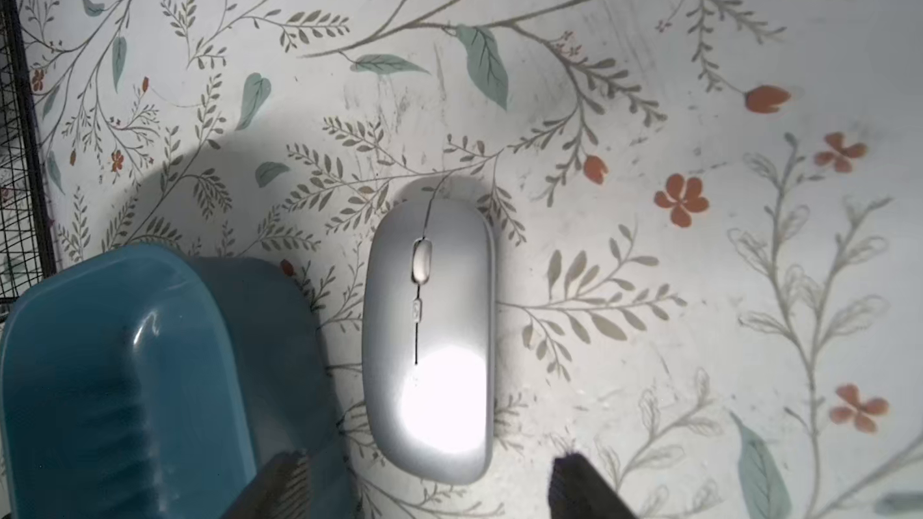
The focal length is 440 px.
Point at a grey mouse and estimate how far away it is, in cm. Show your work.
Position in the image: (427, 344)
Endpoints: (362, 340), (493, 341)
Size in the image = sqrt((493 - 362)**2 + (341 - 340)**2) = 131 px
Real size ~ 5.6 cm
Distance = focal length * real size / size in the image = 440 * 5.6 / 131 = 18.8 cm
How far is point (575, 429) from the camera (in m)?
0.174
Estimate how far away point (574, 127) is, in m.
0.173
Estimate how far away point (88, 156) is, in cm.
29.7
